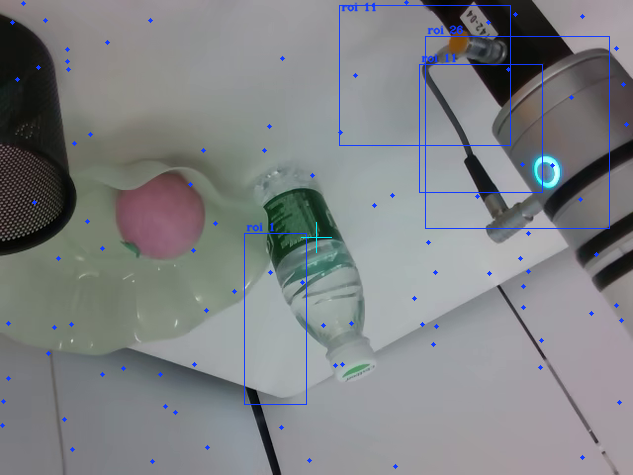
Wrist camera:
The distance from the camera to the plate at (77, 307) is 49.8 cm.
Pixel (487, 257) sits 75.1 cm from the camera.
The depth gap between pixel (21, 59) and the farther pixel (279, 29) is 8.0 cm.
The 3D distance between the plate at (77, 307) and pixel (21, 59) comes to 24.6 cm.
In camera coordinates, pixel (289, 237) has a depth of 45.0 cm.
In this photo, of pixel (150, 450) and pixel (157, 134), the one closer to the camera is pixel (157, 134).
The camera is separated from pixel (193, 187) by 43.3 cm.
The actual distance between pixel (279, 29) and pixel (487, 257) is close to 46.5 cm.
